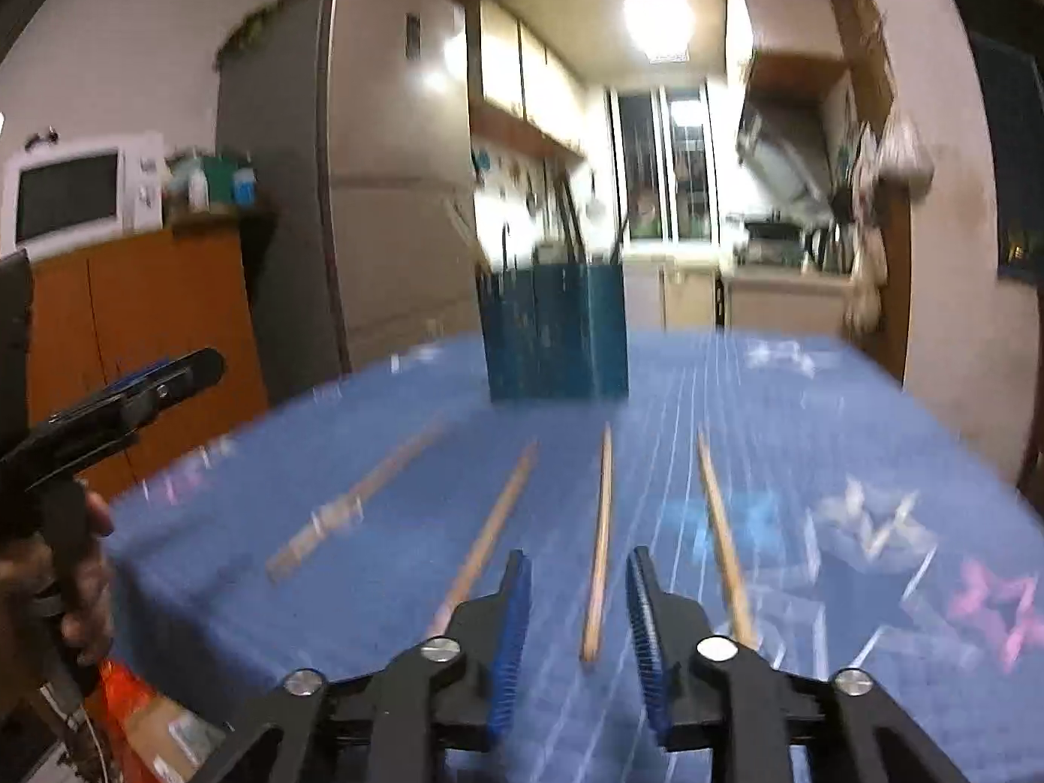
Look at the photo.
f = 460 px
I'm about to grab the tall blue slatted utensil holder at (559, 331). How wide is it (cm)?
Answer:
14.2 cm.
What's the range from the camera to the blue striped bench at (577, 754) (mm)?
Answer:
121 mm.
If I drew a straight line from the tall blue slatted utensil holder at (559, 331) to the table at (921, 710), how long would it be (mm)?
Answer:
394 mm.
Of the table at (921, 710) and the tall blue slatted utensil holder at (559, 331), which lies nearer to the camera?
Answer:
The table.
